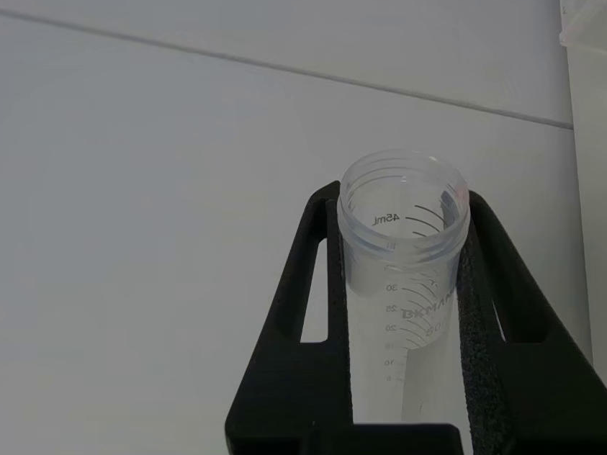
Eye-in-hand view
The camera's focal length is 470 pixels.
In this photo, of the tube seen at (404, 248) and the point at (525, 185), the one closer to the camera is the tube seen at (404, 248).
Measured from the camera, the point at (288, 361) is 0.078 m away.
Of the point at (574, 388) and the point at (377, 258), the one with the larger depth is the point at (377, 258).
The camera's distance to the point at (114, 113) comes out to 0.365 m.
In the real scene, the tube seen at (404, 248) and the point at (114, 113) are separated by 0.321 m, point to point.
